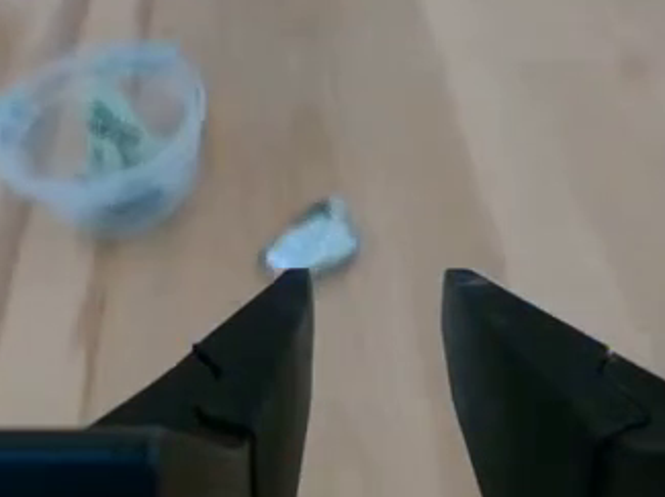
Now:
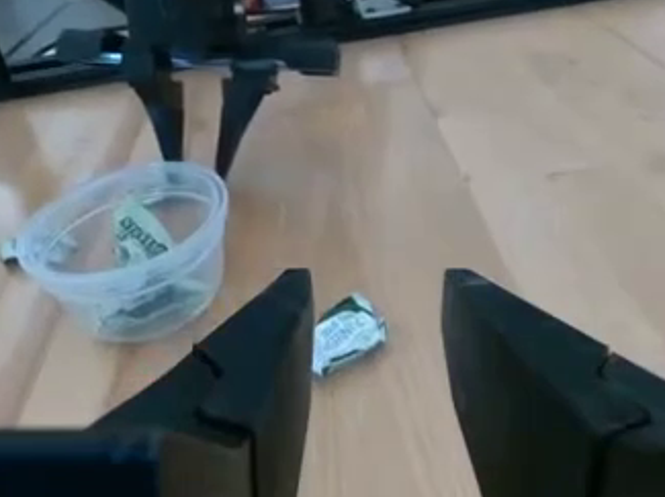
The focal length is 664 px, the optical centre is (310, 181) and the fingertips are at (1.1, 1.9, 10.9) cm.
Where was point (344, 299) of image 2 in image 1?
[318, 202]
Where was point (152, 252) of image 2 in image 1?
[125, 149]
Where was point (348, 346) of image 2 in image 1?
[321, 251]
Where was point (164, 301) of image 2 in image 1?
[140, 202]
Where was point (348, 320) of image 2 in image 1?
[322, 224]
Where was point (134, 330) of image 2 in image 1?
[110, 225]
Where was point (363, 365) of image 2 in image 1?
[333, 275]
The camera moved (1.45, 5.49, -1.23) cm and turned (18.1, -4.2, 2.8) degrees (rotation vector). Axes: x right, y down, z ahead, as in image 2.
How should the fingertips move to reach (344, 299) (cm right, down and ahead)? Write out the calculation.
Match in image 1: (318, 202)
Lens distortion: small
Corrected for the turn = (318, 202) rotated by (-18.1, 4.2, -2.8) degrees = (376, 420)
Shift in y = 420 - 299 = 121 px
Pixels from centre = 420 - 181 = 239 px
Depth = (focal length × move down - pixels from centre × move ahead) / shift = (664 × 5.49 - 239 × (-1.23)) / 121 = (3645.36 - (-293.97)) / 121 = 3939.33 / 121 = 32.6 cm
Right of the camera = (x - centre x) × depth / focal length = (344 - 310) × 32.6 / 664 = 1.7 cm
Down from the camera = (y - centre y) × depth / focal length = (299 - 181) × 32.6 / 664 = 5.8 cm
Offset = (right, down, depth) - fingertips = (1.7, 5.8, 32.6) - (1.1, 1.9, 10.9) = (0.6, 3.9, 21.7) cm
If I closed now, would that point be between the fingertips? no
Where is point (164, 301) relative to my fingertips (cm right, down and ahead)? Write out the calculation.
Match in image 1: (140, 202)
Lens distortion: small
Corrected for the turn = (140, 202) rotated by (-18.1, 4.2, -2.8) degrees = (189, 427)
Shift in y = 427 - 301 = 126 px
Pixels from centre = 427 - 181 = 246 px
Depth = (focal length × move down - pixels from centre × move ahead) / shift = (664 × 5.49 - 246 × (-1.23)) / 126 = (3645.36 - (-302.58)) / 126 = 3947.94 / 126 = 31.3 cm
Right of the camera = (x - centre x) × depth / focal length = (164 - 310) × 31.3 / 664 = -6.9 cm
Down from the camera = (y - centre y) × depth / focal length = (301 - 181) × 31.3 / 664 = 5.7 cm
Offset = (right, down, depth) - fingertips = (-6.9, 5.7, 31.3) - (1.1, 1.9, 10.9) = (-8.0, 3.8, 20.4) cm
If I closed now, would that point be between the fingertips? no
